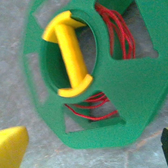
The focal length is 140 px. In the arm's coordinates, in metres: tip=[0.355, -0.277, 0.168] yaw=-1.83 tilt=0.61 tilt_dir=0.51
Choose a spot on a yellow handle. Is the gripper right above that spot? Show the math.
Yellow handle: at (70, 56)
Where the gripper would land: (118, 114)
Offset right in the picture ~ -0.065 m
Offset up in the picture ~ 0.070 m
Picture right, in the arm's axes = (cos(yaw), sin(yaw)) = (cos(-1.83), sin(-1.83)) = (-0.256, -0.967)
Picture up, in the arm's axes = (-sin(yaw), cos(yaw)) = (0.967, -0.256)
Move = offset right * picture right + offset up * picture up = -0.065 * (-0.256, -0.967) + 0.070 * (0.967, -0.256) = (0.084, 0.045) m
New position = tip + move = (0.355, -0.277) + (0.084, 0.045) = (0.439, -0.232) m
Distance to move = sqrt(0.084**2 + 0.045**2) = 0.095 m
Lined up (within 0.02 m)? 0.095 >= 0.02, so no
